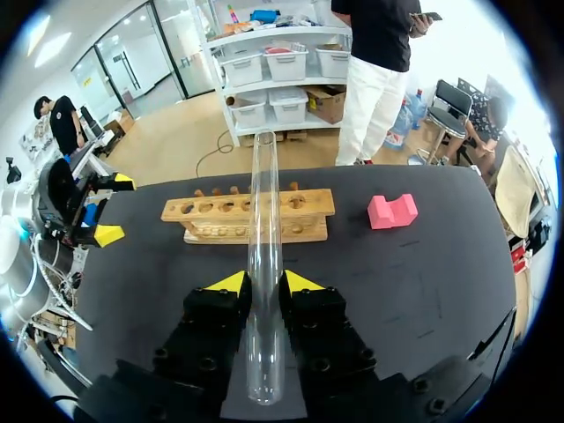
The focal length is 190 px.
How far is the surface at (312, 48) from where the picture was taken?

102.6 cm

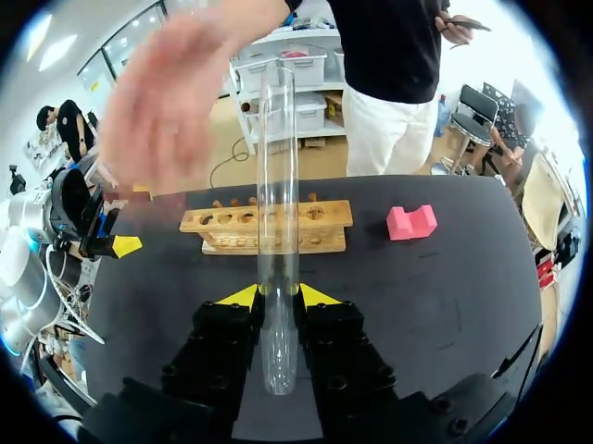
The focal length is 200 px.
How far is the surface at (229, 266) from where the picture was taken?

30.7 cm

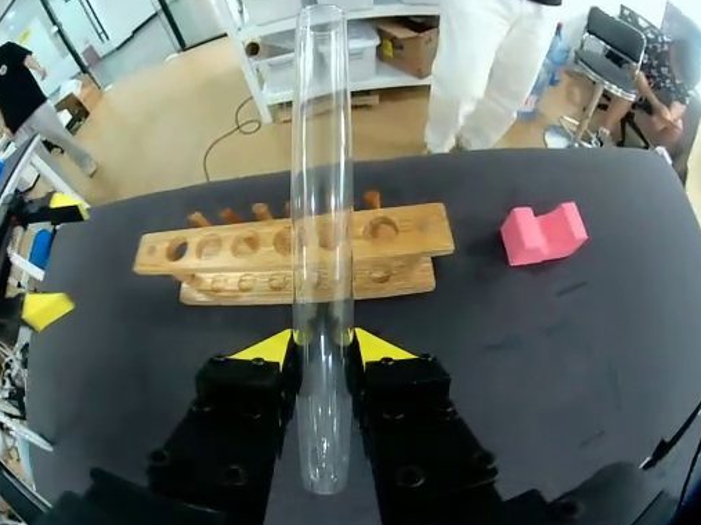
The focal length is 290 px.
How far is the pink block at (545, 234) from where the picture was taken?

24.0 cm

